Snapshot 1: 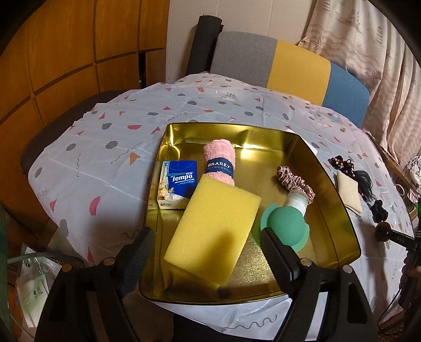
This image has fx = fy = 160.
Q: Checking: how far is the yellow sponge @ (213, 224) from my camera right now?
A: About 159 mm from the camera.
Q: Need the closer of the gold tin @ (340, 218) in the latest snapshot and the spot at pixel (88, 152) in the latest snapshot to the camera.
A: The gold tin @ (340, 218) in the latest snapshot, by the look of it.
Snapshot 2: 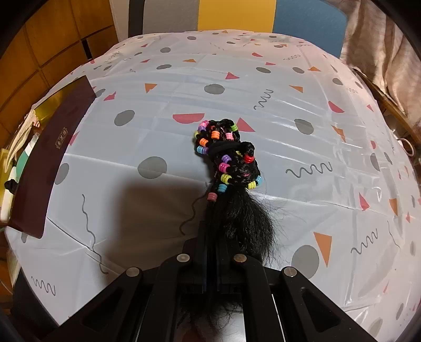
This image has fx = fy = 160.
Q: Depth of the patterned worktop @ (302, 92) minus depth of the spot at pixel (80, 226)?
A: Depth difference is 106 mm.
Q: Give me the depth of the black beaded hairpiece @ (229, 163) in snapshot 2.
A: Roughly 117 mm from the viewpoint.
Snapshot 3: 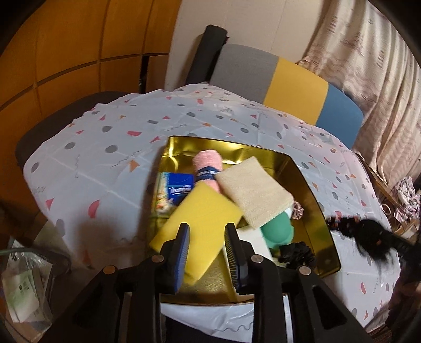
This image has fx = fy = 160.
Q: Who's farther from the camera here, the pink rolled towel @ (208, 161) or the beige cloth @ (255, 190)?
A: That's the pink rolled towel.
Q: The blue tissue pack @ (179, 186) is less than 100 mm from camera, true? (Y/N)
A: N
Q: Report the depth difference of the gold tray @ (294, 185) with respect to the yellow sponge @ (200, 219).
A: by 131 mm
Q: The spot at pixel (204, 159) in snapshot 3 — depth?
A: I'd estimate 270 mm.
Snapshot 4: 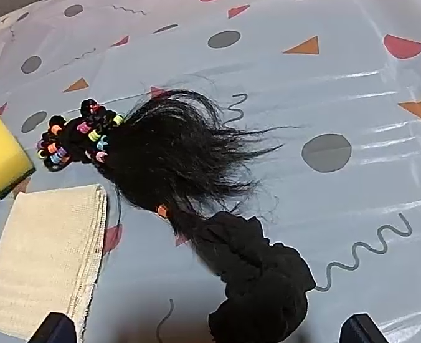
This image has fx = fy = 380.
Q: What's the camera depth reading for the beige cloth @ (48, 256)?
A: It's 217 mm away.
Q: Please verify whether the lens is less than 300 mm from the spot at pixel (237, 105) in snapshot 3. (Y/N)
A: N
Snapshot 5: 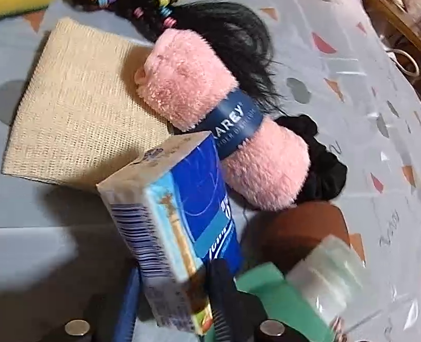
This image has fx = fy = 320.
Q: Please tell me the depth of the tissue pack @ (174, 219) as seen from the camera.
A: That's 105 mm.
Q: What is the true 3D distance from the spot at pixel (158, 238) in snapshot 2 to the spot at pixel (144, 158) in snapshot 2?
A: Approximately 81 mm.
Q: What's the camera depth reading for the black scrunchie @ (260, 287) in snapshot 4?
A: 143 mm.
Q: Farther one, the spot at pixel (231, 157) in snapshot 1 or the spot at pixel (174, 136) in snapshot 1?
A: The spot at pixel (174, 136) in snapshot 1 sits farther back.
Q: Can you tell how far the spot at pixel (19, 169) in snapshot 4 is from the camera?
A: 279 mm.
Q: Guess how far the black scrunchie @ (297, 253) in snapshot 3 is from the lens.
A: 192 mm from the camera.
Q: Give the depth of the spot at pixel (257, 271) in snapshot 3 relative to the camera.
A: Roughly 69 mm.
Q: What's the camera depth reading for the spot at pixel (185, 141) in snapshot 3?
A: About 311 mm.
